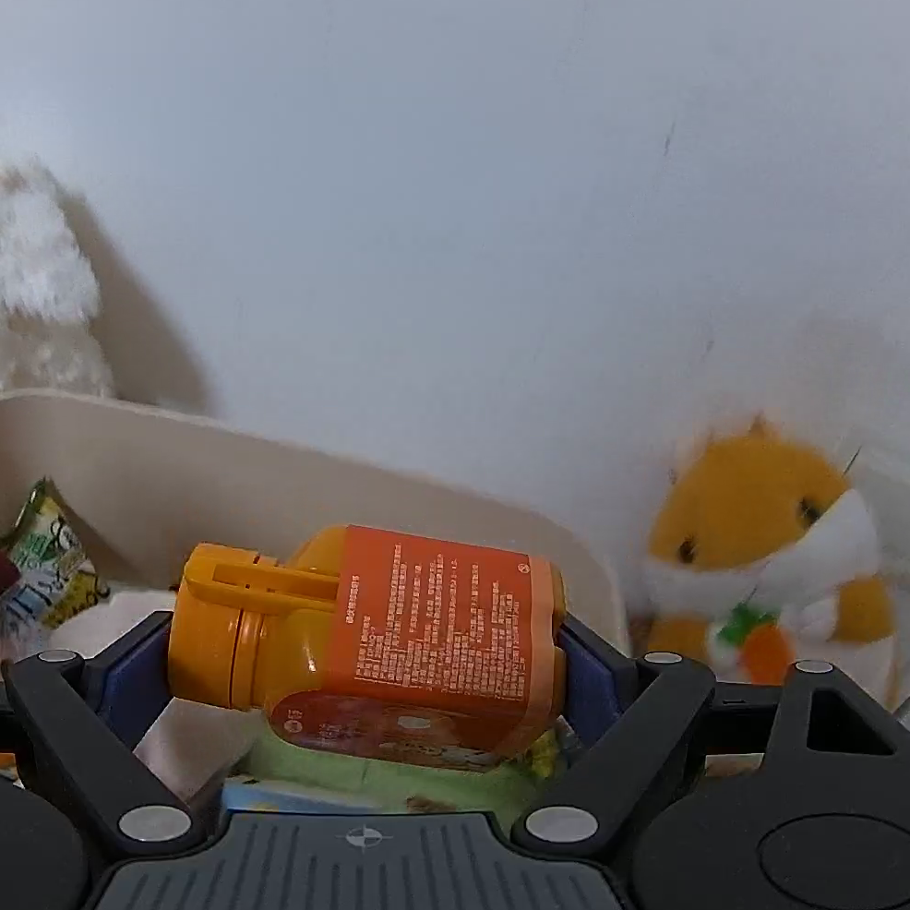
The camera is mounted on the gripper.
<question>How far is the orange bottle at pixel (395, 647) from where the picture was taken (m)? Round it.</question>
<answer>0.11 m or so.</answer>
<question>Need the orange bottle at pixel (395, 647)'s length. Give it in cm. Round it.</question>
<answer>Roughly 7 cm.</answer>
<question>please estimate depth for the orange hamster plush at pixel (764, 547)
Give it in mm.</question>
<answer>250 mm, roughly.</answer>
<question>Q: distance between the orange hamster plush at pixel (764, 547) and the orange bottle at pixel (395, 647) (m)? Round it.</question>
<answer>About 0.21 m apart.</answer>
